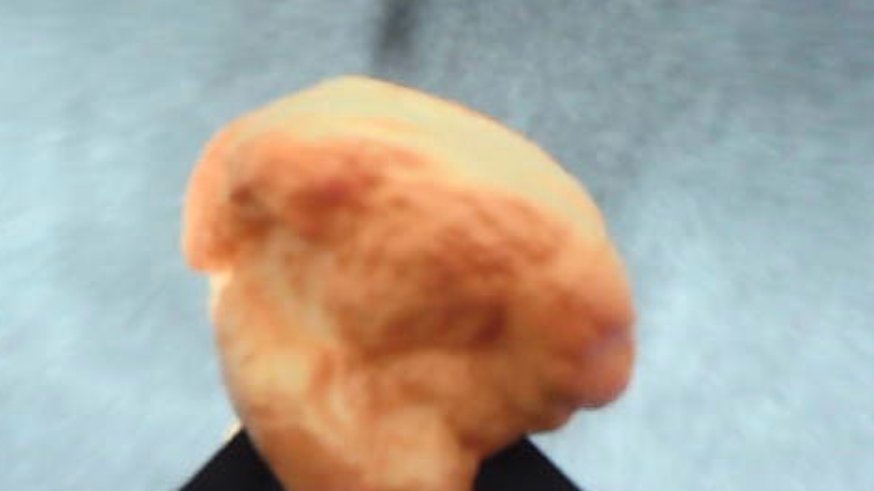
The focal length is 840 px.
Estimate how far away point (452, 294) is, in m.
0.079
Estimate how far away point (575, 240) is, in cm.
8.3
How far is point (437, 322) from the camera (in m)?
0.079
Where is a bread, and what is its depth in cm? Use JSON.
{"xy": [406, 313], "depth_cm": 7.9}
